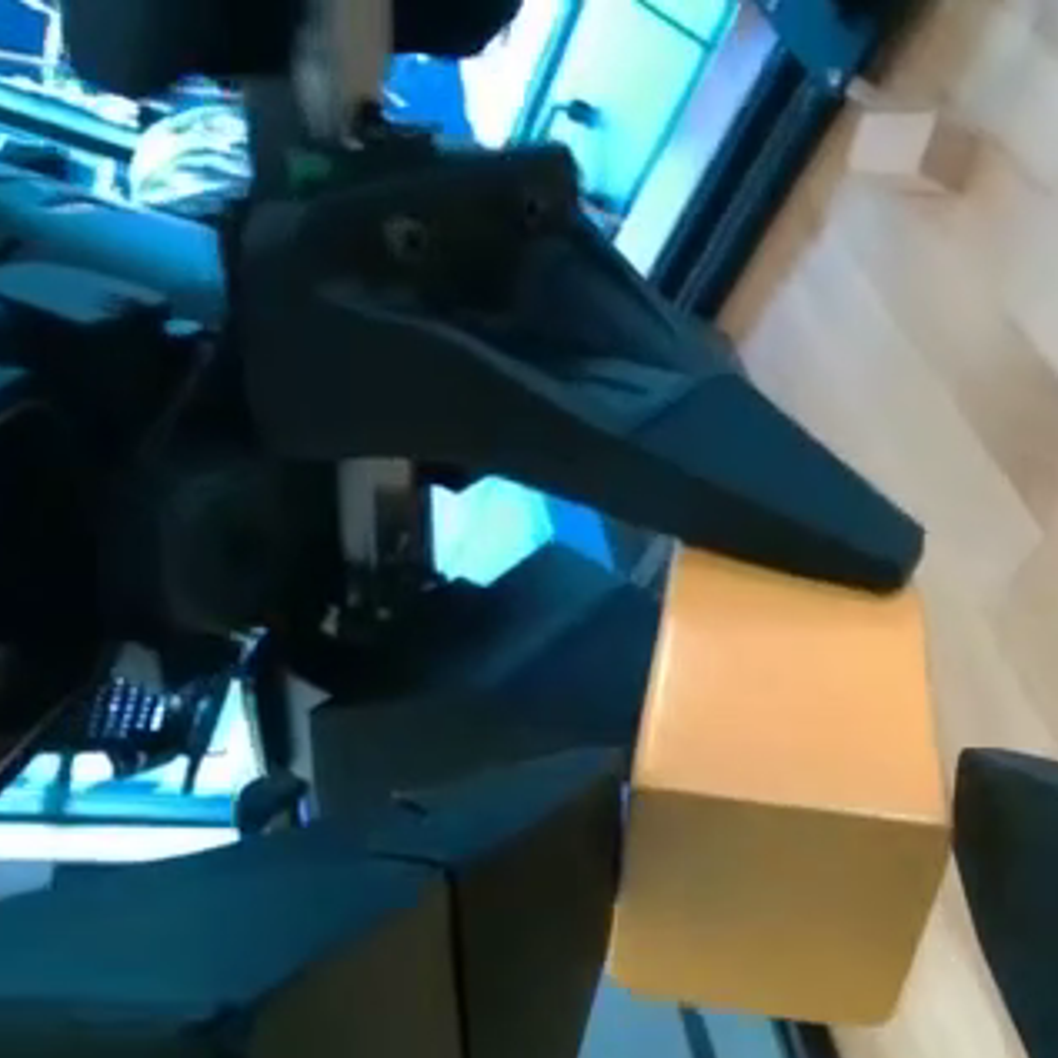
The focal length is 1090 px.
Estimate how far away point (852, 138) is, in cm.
61.5
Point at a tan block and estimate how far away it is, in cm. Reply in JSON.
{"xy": [792, 816], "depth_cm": 10.0}
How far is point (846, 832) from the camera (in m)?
0.100
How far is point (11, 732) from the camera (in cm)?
14.3
